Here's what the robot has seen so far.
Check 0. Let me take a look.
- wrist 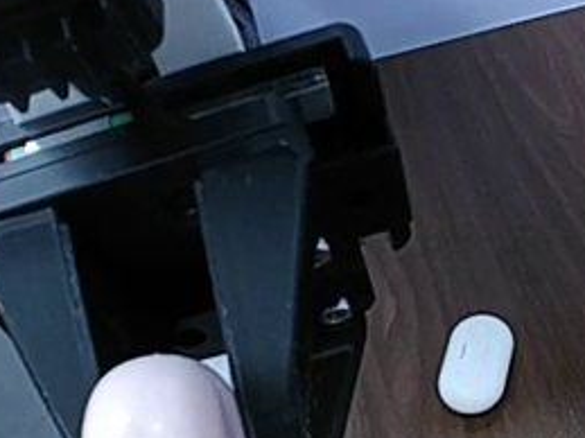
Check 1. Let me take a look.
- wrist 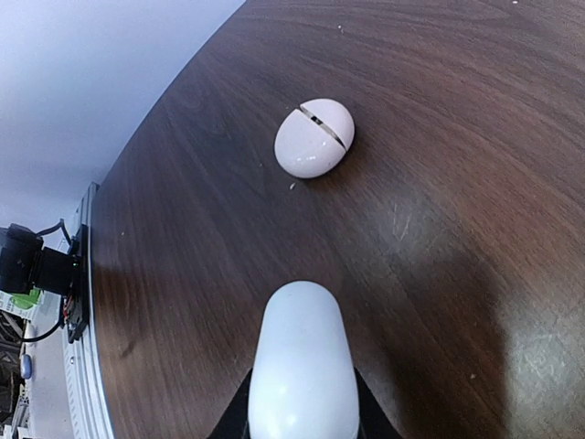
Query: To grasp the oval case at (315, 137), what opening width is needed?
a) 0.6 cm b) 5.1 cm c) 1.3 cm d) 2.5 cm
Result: b
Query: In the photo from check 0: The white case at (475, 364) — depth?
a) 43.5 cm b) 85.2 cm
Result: a
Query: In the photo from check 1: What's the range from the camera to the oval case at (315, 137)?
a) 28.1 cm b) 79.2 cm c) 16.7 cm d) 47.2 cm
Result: c
